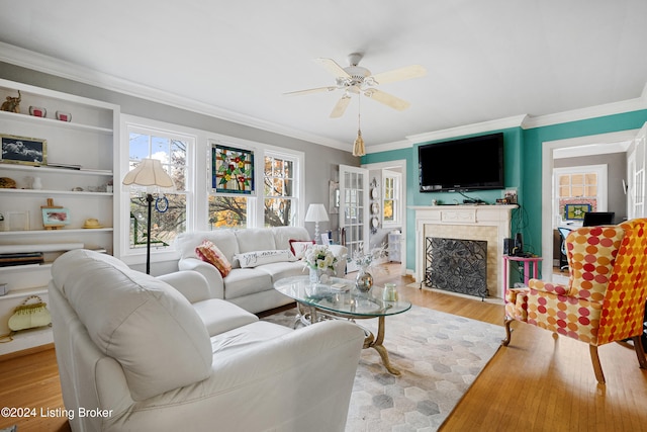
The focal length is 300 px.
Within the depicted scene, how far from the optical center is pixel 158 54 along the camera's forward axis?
254 cm

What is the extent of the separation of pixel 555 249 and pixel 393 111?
5.35 metres

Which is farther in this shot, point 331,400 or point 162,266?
point 162,266

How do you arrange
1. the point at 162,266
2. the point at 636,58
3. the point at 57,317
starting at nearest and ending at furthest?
1. the point at 57,317
2. the point at 636,58
3. the point at 162,266

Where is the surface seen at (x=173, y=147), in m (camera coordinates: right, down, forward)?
(-1.87, -0.85, 3.67)

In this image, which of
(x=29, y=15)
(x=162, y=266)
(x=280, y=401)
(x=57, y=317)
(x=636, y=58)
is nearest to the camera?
(x=280, y=401)

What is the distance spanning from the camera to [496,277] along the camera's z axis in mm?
4160

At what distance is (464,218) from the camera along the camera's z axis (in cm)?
445

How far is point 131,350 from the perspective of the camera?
31.6 inches

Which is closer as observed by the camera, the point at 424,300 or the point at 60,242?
the point at 60,242

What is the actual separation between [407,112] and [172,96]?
2.94 m

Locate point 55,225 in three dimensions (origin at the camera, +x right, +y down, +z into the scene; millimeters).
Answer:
(-2450, 83, 2699)

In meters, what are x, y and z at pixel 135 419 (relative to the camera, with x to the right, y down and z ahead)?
(-0.52, 0.56, 0.82)

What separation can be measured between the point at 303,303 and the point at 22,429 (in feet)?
5.67

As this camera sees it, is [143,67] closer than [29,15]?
No

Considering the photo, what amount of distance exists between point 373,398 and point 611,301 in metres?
1.75

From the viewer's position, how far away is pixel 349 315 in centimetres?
208

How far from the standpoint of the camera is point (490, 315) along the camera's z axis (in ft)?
11.4

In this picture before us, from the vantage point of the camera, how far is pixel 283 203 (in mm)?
4980

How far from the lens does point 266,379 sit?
1017mm

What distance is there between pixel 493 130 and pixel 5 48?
5.45 meters

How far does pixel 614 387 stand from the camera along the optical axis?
2035 millimetres

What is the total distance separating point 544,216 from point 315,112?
11.2 ft
